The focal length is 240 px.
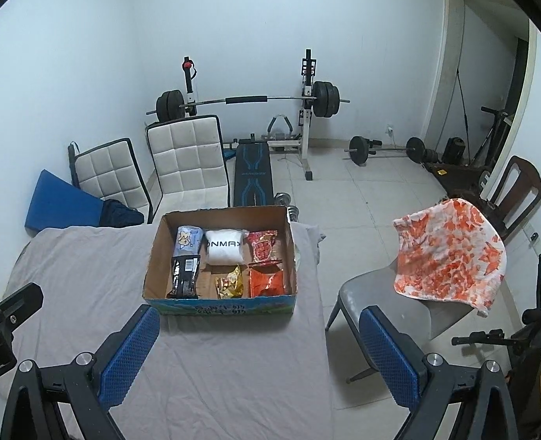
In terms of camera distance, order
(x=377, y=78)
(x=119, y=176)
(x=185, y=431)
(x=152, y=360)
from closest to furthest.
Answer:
(x=185, y=431) < (x=152, y=360) < (x=119, y=176) < (x=377, y=78)

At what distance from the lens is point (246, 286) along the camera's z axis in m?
0.58

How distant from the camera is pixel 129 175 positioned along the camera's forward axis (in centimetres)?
112.9

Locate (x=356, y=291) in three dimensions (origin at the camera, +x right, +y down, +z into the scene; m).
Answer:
(0.340, 0.275, 0.878)

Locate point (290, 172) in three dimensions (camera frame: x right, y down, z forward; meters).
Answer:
(0.181, -0.434, 2.168)

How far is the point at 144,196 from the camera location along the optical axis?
1225 millimetres

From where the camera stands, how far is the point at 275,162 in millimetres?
2292

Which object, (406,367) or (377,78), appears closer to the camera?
(406,367)

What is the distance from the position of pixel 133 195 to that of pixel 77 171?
381 mm

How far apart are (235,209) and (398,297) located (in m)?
0.74

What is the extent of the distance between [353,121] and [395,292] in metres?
1.98

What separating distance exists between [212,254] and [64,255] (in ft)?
1.96

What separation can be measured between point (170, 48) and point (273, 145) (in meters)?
1.38

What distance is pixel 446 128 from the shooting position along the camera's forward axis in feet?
7.23

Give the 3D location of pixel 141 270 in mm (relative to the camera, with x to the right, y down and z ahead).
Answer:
(-367, 140, 606)

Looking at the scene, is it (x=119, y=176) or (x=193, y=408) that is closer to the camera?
(x=193, y=408)

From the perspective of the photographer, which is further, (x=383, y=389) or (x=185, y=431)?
(x=383, y=389)

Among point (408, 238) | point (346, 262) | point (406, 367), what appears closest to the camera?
point (406, 367)

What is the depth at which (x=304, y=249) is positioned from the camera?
0.66 metres

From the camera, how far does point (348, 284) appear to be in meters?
0.90

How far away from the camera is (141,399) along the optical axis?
0.36 metres

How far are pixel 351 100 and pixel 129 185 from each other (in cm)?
210.3

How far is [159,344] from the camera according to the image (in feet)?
1.52
